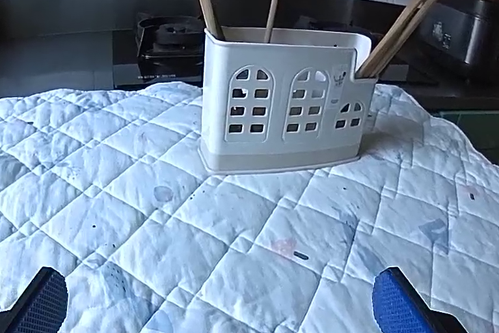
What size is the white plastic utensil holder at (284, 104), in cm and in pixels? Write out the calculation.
Real size ≈ 15.7 cm
Edge pixels: (285, 170), (291, 29)
Apparent size = √((291 − 285)² + (170 − 29)²) = 141 px
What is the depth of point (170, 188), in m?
0.395
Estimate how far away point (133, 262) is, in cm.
30.6
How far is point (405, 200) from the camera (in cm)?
40.4
